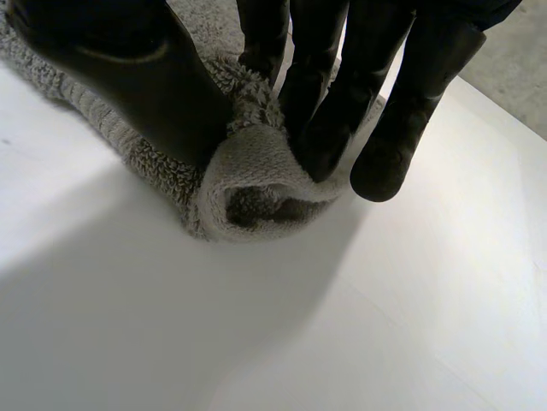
Question: distance from camera to pixel x=542, y=106 in inches? Reply in plain English.
Answer: Maybe 20.0 inches.

Question: What distance is there between pixel x=542, y=106 and pixel x=508, y=75 in inches? Reply in plain English.
Answer: approx 2.7 inches

Question: Not the pixel distance, the real one: how far is pixel x=493, y=32 from pixel x=105, y=189 in inches? Reply in plain English.
Answer: Best guess: 23.6 inches.

